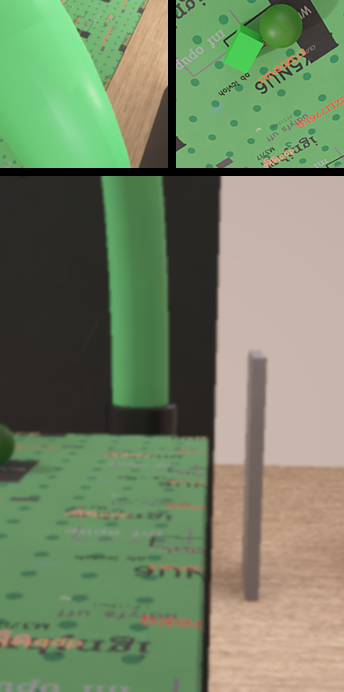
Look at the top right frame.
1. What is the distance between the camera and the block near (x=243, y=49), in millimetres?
It's 254 mm away.
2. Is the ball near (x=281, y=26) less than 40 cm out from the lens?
Yep
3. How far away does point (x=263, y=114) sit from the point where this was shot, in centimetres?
It's roughly 32.2 cm from the lens.
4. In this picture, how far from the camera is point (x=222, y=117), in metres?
The camera is 0.320 m from point (x=222, y=117).
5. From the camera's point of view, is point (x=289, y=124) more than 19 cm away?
Yep
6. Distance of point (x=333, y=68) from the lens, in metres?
Close to 0.299 m.
